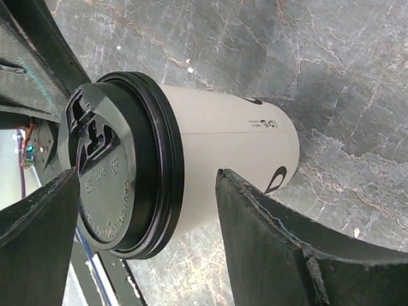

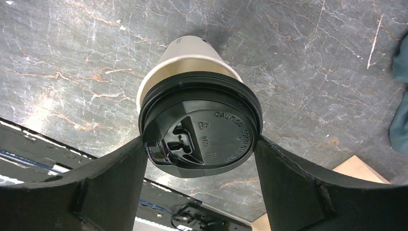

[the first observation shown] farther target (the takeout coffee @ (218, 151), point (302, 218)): takeout coffee @ (218, 151)
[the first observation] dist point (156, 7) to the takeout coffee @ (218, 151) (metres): 0.199
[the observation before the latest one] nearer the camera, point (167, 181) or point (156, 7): point (167, 181)
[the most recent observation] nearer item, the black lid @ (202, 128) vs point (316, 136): black lid @ (202, 128)
